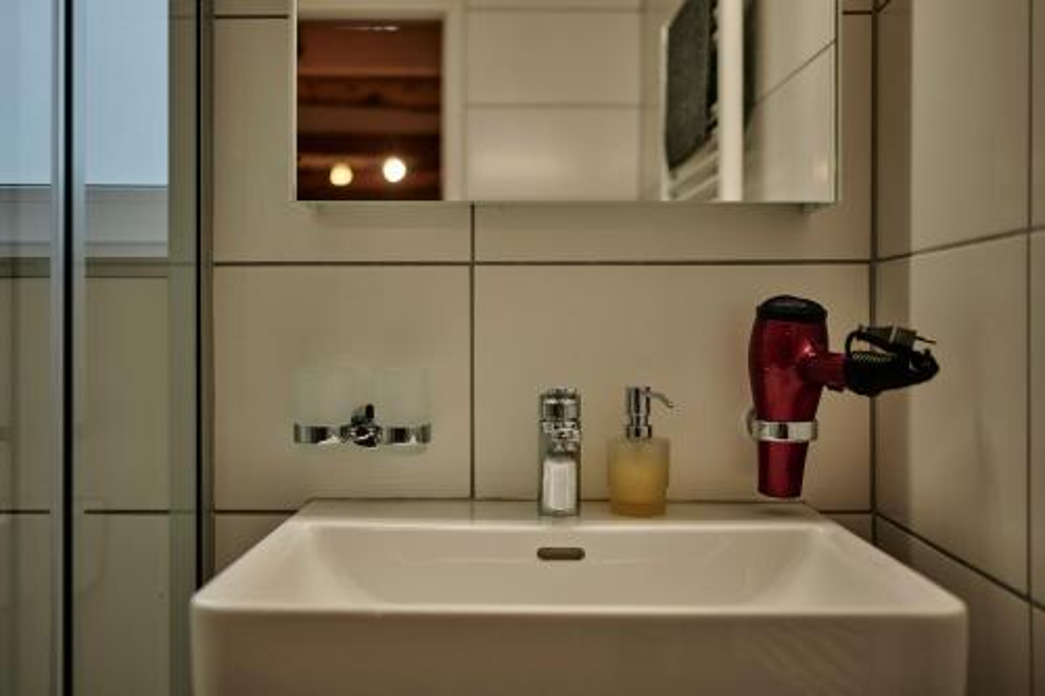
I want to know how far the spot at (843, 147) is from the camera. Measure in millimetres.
1973 mm
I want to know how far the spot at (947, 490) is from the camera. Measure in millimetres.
1752 mm
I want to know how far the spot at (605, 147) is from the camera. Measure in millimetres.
1972 mm
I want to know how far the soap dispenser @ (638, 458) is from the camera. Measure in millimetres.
1875 mm
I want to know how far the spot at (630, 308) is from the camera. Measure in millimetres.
1982 mm
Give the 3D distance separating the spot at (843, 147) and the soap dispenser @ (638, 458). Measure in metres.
0.514 m
